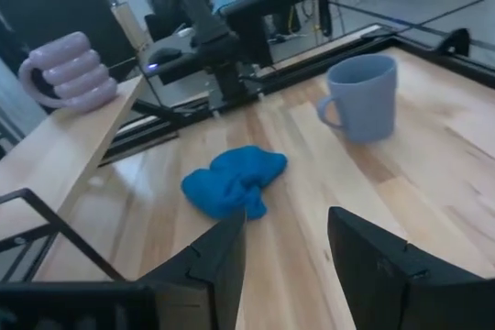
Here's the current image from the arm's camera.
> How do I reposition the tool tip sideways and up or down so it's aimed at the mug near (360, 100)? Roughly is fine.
right by 118mm, up by 2mm
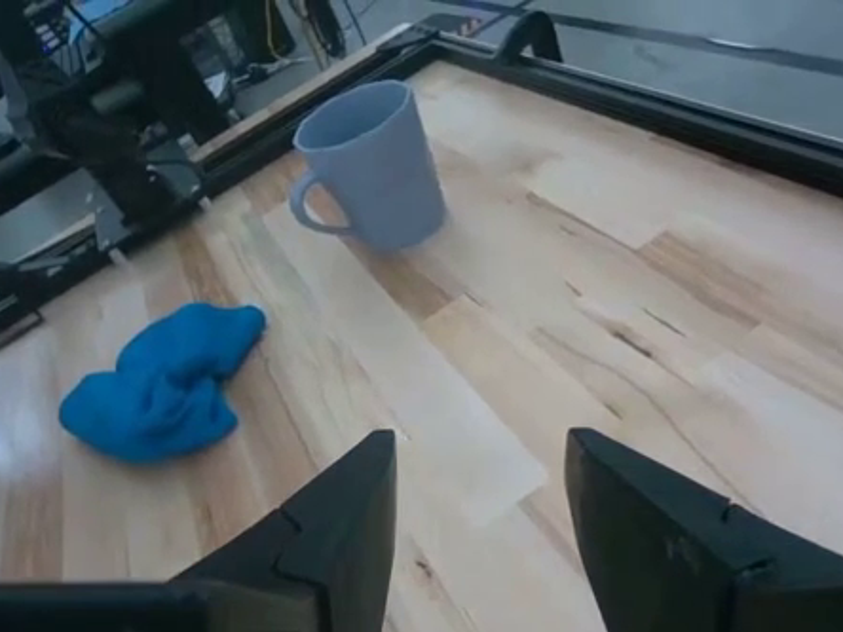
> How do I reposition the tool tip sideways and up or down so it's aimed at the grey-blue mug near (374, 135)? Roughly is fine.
left by 42mm, up by 42mm
